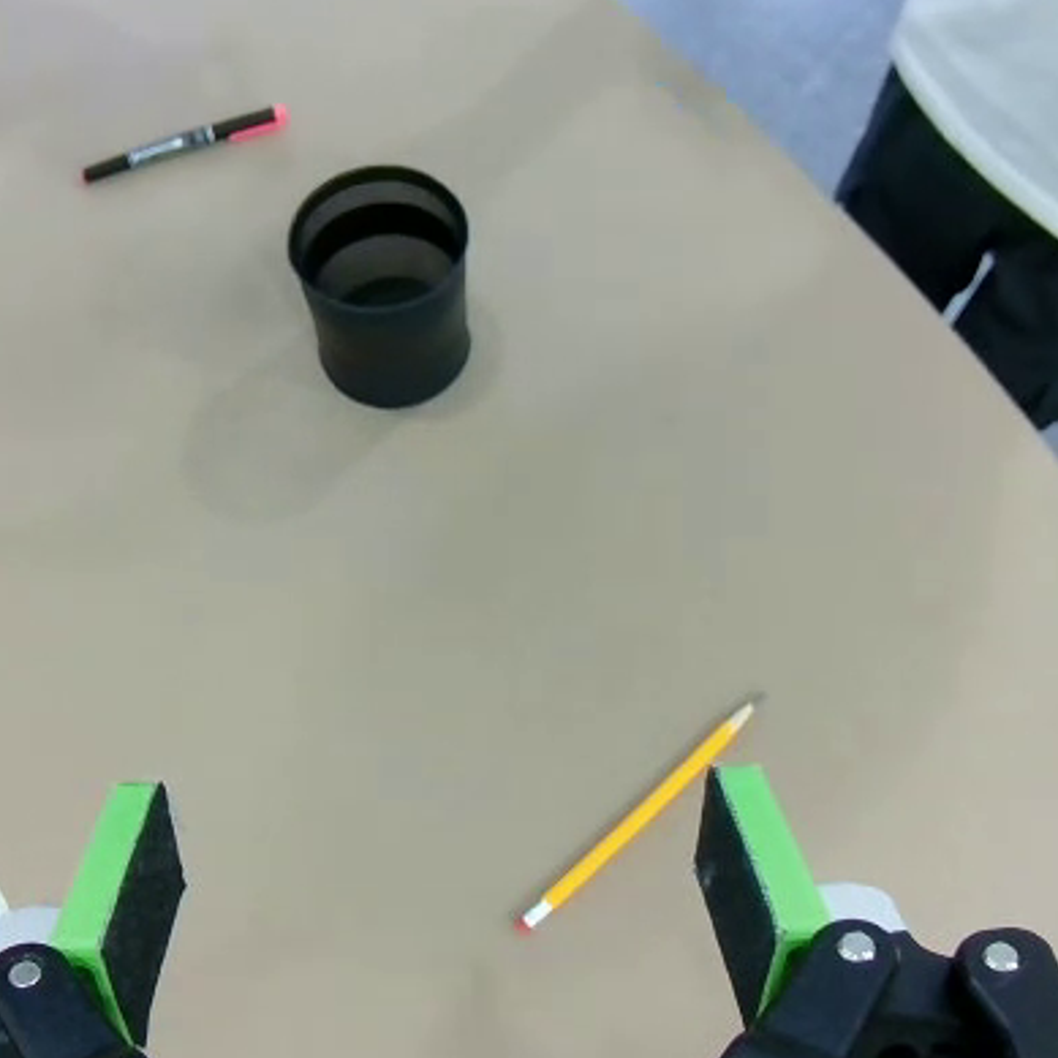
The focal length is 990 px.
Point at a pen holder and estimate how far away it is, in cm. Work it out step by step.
Location: (382, 235)
Endpoints: (376, 167), (382, 406)
Size in pixels = √((382 − 376)² + (406 − 167)²) = 239 px
Real size ≈ 12.3 cm
Depth = focal length × real size / size in pixels = 990 × 12.3 / 239 = 50.9 cm
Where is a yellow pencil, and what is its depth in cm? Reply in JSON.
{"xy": [550, 901], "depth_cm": 42.2}
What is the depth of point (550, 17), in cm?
61.1
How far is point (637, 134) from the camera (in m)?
0.572
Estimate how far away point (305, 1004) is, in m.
0.418
